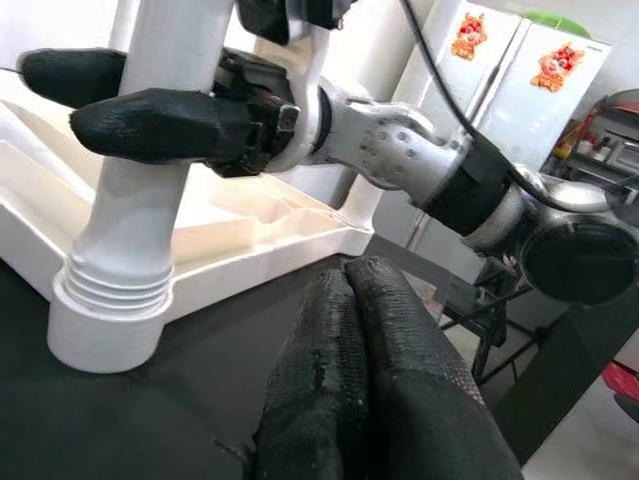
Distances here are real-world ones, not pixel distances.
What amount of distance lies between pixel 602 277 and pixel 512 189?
0.252 feet

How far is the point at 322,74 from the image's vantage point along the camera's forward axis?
0.24 meters

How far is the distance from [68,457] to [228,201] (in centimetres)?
34.6

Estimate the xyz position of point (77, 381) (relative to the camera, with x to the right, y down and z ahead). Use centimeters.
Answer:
(-12.6, 7.0, 21.0)

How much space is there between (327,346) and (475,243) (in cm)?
24.8

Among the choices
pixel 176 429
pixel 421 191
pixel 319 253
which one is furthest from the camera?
pixel 319 253

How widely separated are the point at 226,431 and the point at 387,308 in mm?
186

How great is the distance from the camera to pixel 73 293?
0.21m

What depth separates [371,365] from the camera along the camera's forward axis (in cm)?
6.4

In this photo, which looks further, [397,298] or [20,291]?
[20,291]

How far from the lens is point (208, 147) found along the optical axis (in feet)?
0.61

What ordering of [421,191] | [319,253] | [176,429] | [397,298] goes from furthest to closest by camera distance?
1. [319,253]
2. [421,191]
3. [176,429]
4. [397,298]

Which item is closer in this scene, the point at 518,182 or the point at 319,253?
the point at 518,182

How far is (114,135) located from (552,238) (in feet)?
0.82

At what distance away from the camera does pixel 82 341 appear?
0.21 meters

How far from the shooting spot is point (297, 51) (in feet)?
0.71

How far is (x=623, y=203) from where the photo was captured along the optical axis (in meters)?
0.26

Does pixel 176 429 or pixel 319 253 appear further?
pixel 319 253

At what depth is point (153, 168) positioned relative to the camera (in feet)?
0.64

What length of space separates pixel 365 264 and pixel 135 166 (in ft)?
0.48

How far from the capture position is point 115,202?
0.20m

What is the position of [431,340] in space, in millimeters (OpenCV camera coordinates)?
(17, 15, 65)

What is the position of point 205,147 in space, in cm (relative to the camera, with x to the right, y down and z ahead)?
(-5.3, -4.3, 18.4)
